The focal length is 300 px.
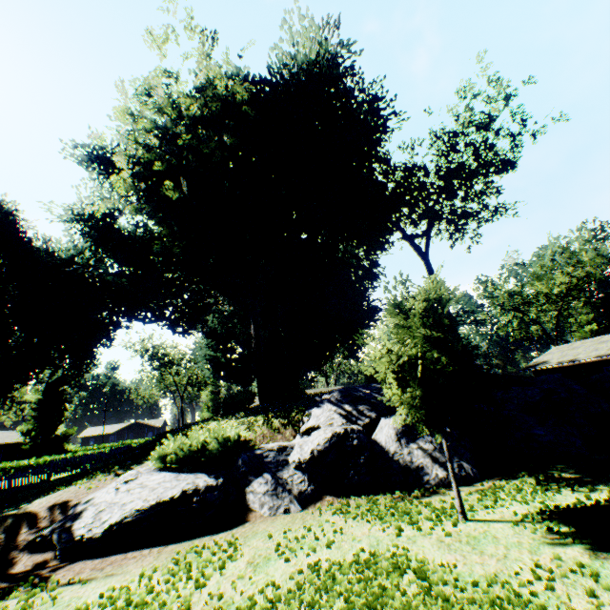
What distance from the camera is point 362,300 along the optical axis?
35156mm

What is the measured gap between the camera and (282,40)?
57.5ft

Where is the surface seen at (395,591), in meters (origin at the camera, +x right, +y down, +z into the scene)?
(1.14, 3.62, 3.85)

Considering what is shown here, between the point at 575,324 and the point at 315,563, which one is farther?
the point at 575,324

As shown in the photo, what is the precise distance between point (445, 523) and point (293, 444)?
5110 mm

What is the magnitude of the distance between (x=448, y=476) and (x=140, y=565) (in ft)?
24.0

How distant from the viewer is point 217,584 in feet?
15.5

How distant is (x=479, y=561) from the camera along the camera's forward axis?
14.4ft

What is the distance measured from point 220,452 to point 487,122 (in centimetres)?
2576

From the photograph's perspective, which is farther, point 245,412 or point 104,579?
point 245,412

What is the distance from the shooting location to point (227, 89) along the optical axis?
22734 millimetres

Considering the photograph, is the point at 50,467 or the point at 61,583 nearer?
the point at 61,583

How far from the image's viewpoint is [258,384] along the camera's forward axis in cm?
2119

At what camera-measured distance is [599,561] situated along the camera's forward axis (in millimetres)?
4004

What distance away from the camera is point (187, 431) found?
1393 centimetres

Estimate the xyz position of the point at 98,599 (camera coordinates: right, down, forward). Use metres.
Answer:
(-3.20, 4.58, 4.73)

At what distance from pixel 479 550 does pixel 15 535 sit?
407 inches

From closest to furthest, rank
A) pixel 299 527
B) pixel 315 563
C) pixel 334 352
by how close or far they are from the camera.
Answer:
pixel 315 563
pixel 299 527
pixel 334 352

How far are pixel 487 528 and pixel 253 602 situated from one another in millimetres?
4121

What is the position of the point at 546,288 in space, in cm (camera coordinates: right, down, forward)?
(3681, -254, 4647)

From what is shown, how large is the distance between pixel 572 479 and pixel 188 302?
83.5 ft

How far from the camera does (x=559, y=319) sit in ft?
243

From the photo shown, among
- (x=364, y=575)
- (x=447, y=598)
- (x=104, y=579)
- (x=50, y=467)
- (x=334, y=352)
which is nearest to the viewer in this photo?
(x=447, y=598)
